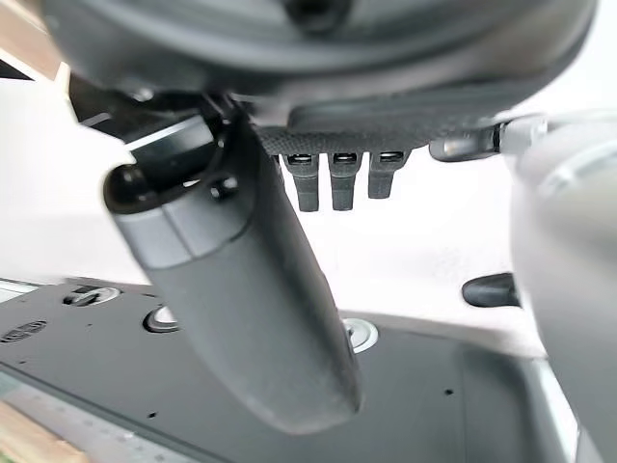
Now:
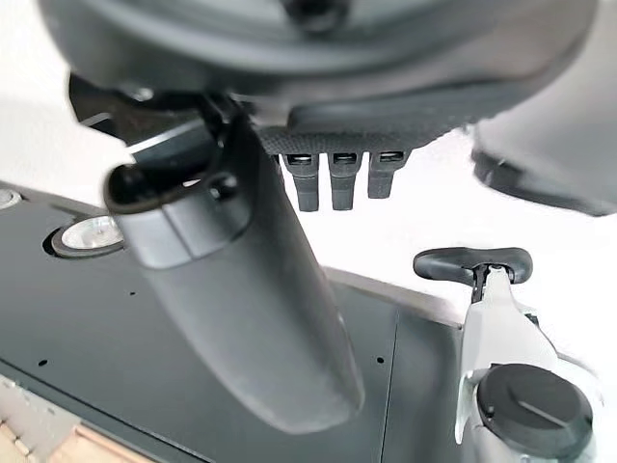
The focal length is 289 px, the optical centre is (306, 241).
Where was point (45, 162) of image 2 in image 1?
hidden
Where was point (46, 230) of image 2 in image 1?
[143, 312]
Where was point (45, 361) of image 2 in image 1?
[153, 414]
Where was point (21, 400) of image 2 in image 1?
[133, 452]
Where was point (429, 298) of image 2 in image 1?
[488, 333]
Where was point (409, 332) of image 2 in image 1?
[475, 365]
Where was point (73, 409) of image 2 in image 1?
[179, 451]
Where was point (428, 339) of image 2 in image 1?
[497, 370]
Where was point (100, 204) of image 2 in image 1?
hidden
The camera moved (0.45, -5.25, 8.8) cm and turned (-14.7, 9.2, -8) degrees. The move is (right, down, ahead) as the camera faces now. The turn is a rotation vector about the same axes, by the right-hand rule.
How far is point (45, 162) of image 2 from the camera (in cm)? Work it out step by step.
Match in image 1: hidden, so can't triangulate
Depth by eye ≈ 74.7 cm
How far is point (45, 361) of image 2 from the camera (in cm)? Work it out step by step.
Match in image 1: (153, 414)
Lens distortion: small
Corrected for the turn = (153, 414) rotated by (14.7, -9.2, 8) degrees = (90, 312)
Disparity in y = 312 − 361 = -49 px
Pixels from centre = 312 − 241 = 71 px
Depth = (focal length × move down − pixels from centre × move ahead) ÷ disparity = (289 × (-5.25) − 71 × 8.8) ÷ (-49) = (-1517.25 − 624.8) ÷ (-49) = -2142.05 ÷ (-49) = 43.7 cm
